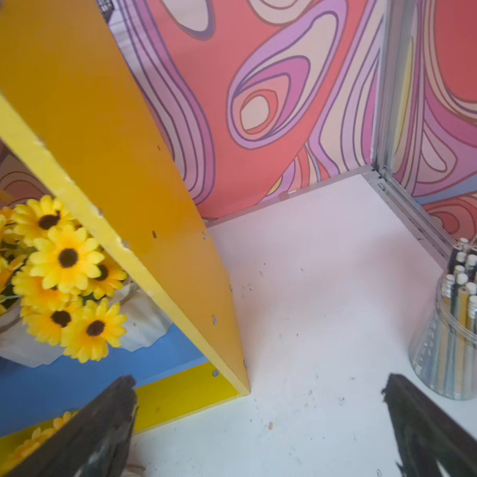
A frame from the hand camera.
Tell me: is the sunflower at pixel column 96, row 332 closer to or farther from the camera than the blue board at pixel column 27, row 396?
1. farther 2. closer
2

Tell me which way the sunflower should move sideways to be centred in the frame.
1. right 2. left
1

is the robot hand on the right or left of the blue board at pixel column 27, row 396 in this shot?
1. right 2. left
1

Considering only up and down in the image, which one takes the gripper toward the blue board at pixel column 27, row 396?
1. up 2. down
2

